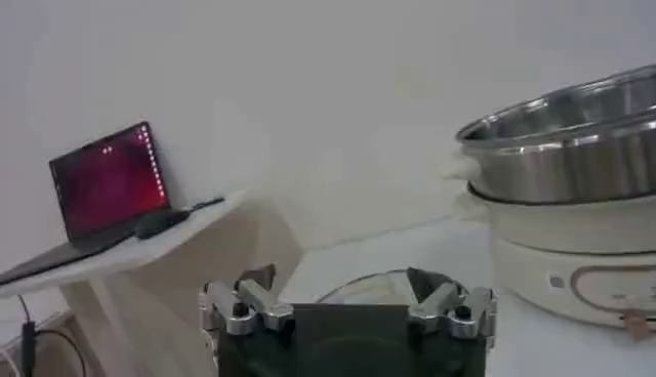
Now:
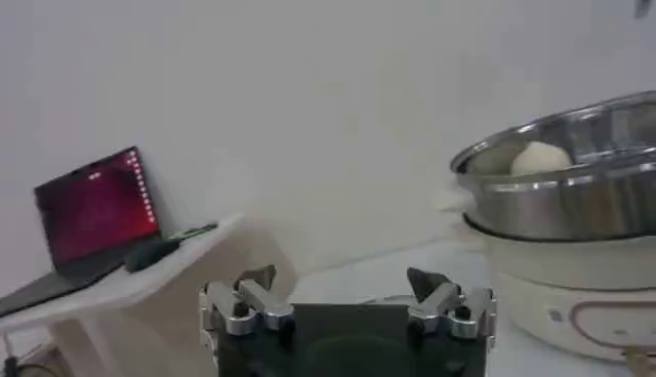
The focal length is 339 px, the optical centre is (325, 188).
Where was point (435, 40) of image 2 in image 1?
[446, 14]
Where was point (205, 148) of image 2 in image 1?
[214, 123]
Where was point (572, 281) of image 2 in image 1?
[574, 245]
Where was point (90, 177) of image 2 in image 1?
[103, 151]
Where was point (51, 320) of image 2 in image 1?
[62, 281]
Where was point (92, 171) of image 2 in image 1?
[105, 145]
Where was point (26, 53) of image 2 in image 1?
[40, 27]
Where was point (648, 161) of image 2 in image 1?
[653, 119]
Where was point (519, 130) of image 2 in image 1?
[529, 104]
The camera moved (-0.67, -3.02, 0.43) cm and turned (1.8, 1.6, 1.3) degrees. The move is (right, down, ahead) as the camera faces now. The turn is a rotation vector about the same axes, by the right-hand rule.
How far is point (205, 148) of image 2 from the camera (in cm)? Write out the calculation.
Match in image 1: (214, 123)
Lens distortion: small
Corrected for the turn = (214, 123) rotated by (-1.8, -1.6, -1.3) degrees = (203, 136)
Shift in y = 136 - 148 = -12 px
Pixels from centre = 136 - 188 = -52 px
Depth = (focal length × move down - pixels from centre × move ahead) / shift = (339 × (-3.02) - (-52) × 0.43) / (-12) = (-1023.78 - (-22.36)) / (-12) = -1001.42 / (-12) = 83.5 cm
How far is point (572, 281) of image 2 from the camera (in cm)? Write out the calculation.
Match in image 1: (574, 245)
Lens distortion: small
Corrected for the turn = (574, 245) rotated by (-1.8, -1.6, -1.3) degrees = (562, 249)
Shift in y = 249 - 281 = -32 px
Pixels from centre = 249 - 188 = 61 px
Depth = (focal length × move down - pixels from centre × move ahead) / shift = (339 × (-3.02) - 61 × 0.43) / (-32) = (-1023.78 - 26.23) / (-32) = -1050.01 / (-32) = 32.8 cm
